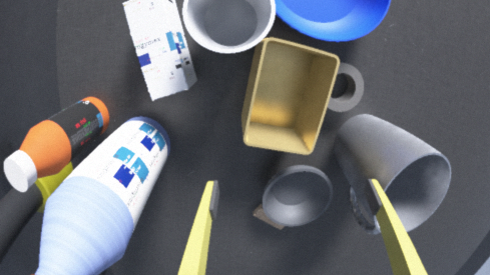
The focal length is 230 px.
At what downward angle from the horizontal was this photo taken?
Roughly 67 degrees.
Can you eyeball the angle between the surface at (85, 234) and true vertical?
Roughly 26 degrees.
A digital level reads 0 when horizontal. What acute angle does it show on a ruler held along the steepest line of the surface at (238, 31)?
Roughly 0 degrees.
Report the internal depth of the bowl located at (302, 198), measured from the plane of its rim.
Roughly 0.9in.
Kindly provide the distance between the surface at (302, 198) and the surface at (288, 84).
Roughly 5.8in.
